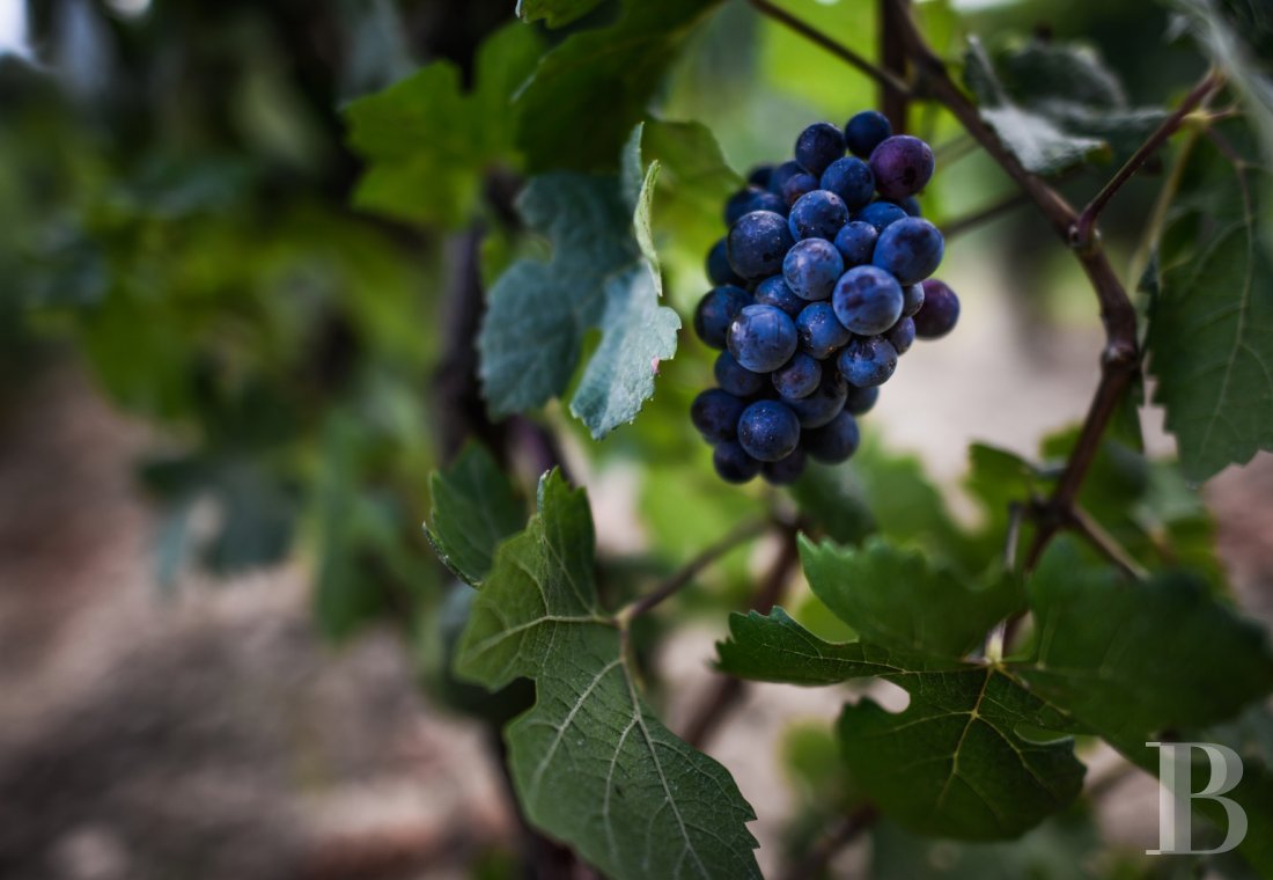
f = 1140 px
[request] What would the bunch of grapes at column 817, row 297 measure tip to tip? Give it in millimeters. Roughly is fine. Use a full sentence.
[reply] I'd put the bunch of grapes at column 817, row 297 at 113 mm.
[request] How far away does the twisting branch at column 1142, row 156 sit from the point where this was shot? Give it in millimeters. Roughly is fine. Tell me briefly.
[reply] It's 333 mm away.
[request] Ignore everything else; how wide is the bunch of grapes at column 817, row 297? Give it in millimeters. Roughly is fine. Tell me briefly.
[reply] About 72 mm, judging by the image.
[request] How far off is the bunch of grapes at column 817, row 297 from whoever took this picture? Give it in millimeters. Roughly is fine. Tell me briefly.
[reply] 322 mm, roughly.
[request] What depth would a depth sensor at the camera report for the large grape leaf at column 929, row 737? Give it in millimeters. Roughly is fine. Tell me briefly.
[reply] It's 356 mm away.
